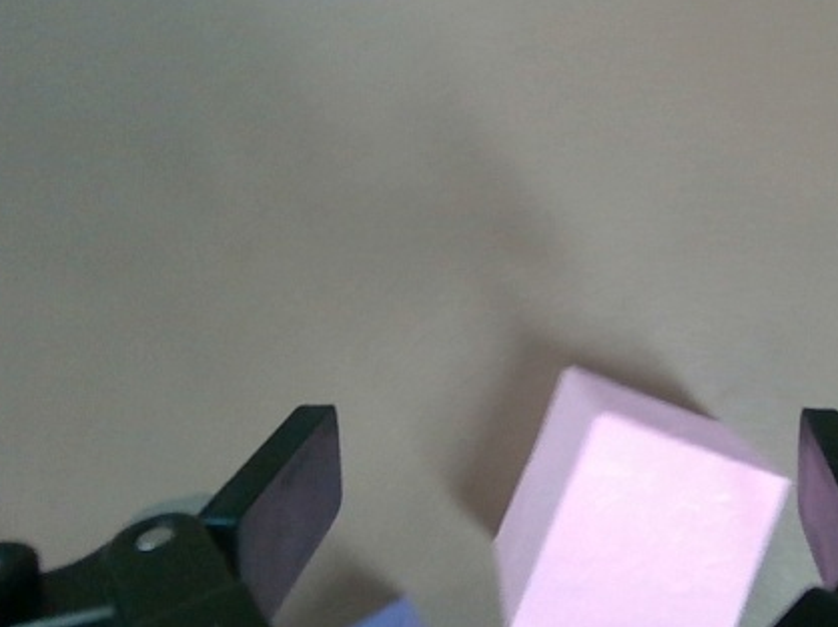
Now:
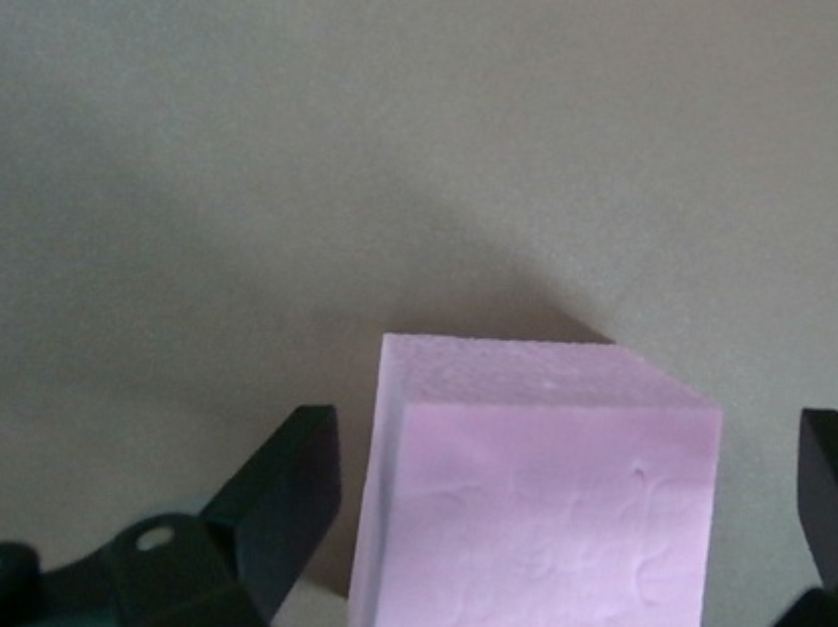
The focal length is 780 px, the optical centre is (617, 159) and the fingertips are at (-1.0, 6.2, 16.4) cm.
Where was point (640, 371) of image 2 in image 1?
[734, 442]
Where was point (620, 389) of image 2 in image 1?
[723, 448]
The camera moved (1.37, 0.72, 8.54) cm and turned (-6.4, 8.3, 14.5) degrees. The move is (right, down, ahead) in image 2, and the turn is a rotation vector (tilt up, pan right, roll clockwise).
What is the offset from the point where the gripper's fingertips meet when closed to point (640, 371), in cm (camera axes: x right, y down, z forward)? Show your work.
Same point in image 1: (734, 442)
Lens distortion: small
Without the rotation = (734, 442) rotated by (6.4, -8.3, -14.5) degrees = (672, 322)
Parallax in y = 322 - 371 = -49 px
Pixels from centre = 322 - 159 = 163 px
Depth = (focal length * move down - pixels from centre * move ahead) / parallax = (780 * 0.72 - 163 * 8.54) / (-49) = (561.6 - 1392.02) / (-49) = -830.42 / (-49) = 16.9 cm
Right of the camera = (x - centre x) * depth / focal length = (640 - 617) * 16.9 / 780 = 0.5 cm
Down from the camera = (y - centre y) * depth / focal length = (371 - 159) * 16.9 / 780 = 4.6 cm
From the fingertips = (right, down, depth) - fingertips = (0.5, 4.6, 16.9) - (-1.0, 6.2, 16.4) = (1.5, -1.6, 0.5) cm
Would the fingertips close on that exact spot? maybe
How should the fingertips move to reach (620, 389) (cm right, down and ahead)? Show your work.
Same point in image 1: (723, 448)
Lens distortion: small
Without the rotation = (723, 448) rotated by (6.4, -8.3, -14.5) degrees = (664, 330)
Parallax in y = 330 - 389 = -59 px
Pixels from centre = 330 - 159 = 171 px
Depth = (focal length * move down - pixels from centre * move ahead) / parallax = (780 * 0.72 - 171 * 8.54) / (-59) = (561.6 - 1460.34) / (-59) = -898.74 / (-59) = 15.2 cm
Right of the camera = (x - centre x) * depth / focal length = (620 - 617) * 15.2 / 780 = 0.1 cm
Down from the camera = (y - centre y) * depth / focal length = (389 - 159) * 15.2 / 780 = 4.5 cm
From the fingertips = (right, down, depth) - fingertips = (0.1, 4.5, 15.2) - (-1.0, 6.2, 16.4) = (1.1, -1.7, -1.2) cm
Would the fingertips close on that exact spot? maybe
